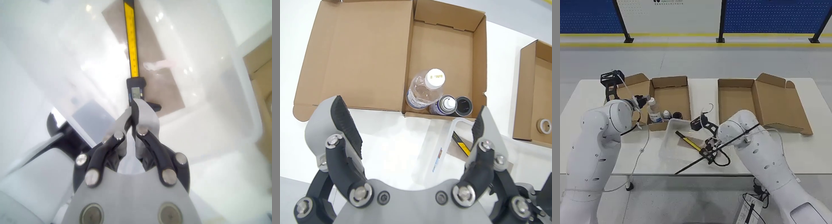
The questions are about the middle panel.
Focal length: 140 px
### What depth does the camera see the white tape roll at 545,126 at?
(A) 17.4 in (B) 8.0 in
A

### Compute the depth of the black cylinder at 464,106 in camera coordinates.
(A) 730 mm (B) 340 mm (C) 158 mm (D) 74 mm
B

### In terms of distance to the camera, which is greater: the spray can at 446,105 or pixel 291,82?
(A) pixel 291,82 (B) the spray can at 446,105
A

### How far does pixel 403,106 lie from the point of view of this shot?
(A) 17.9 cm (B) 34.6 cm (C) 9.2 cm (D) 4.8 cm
B

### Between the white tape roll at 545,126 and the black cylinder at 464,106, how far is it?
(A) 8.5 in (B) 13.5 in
B

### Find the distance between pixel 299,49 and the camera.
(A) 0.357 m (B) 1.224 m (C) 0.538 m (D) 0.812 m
A

